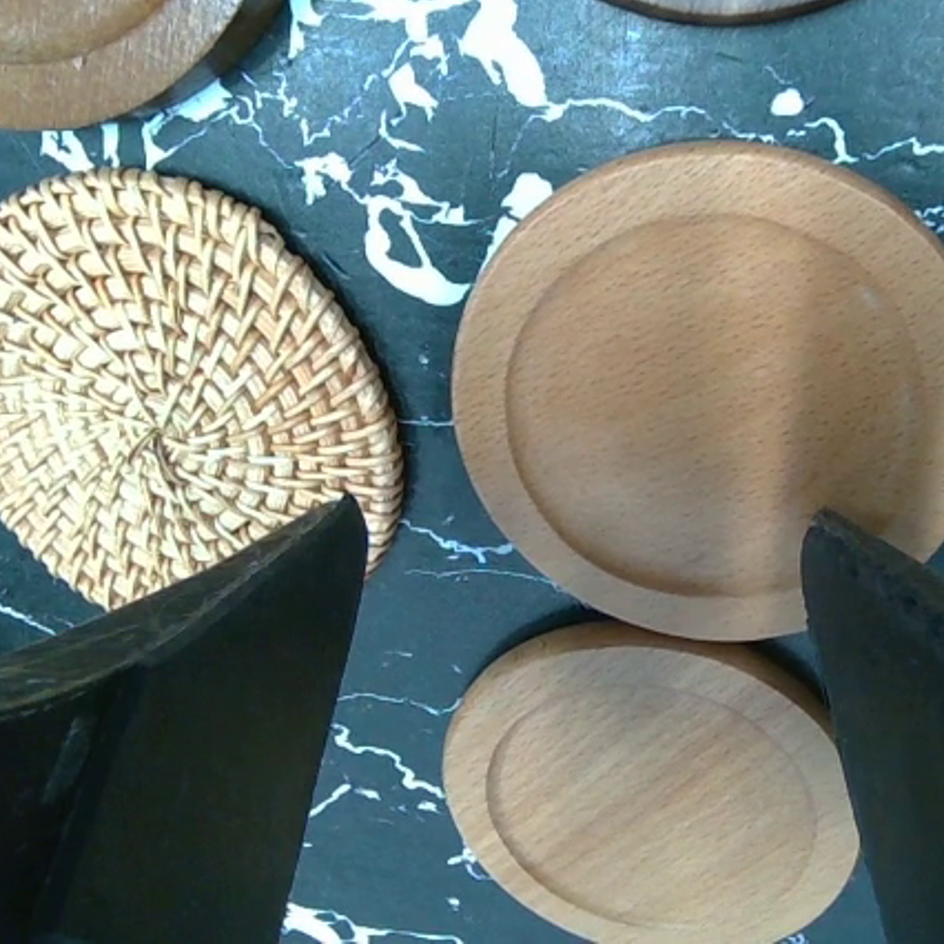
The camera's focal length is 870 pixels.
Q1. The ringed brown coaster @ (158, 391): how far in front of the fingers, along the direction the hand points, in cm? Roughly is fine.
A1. I'd say 3 centimeters.

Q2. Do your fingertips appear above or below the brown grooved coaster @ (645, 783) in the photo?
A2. In the photo, the fingertips are above the brown grooved coaster @ (645, 783).

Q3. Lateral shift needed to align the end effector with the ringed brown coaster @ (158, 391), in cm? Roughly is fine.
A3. 8 centimeters to the left.

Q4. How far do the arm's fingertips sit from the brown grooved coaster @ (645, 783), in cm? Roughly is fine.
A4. Close to 7 centimeters.

